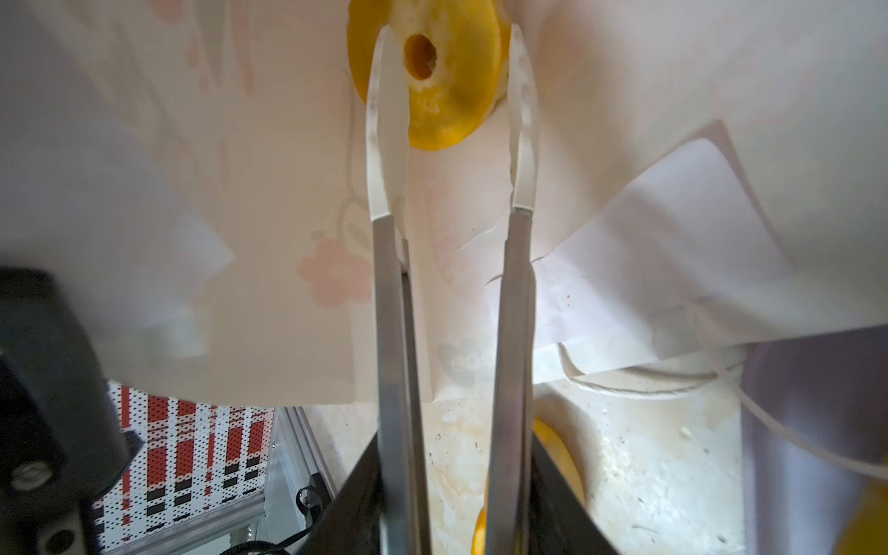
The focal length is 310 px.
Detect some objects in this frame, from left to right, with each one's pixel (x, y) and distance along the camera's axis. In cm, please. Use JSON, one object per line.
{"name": "yellow round object", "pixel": [456, 51], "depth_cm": 14.0}
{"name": "yellow round object", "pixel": [556, 448], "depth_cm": 14.8}

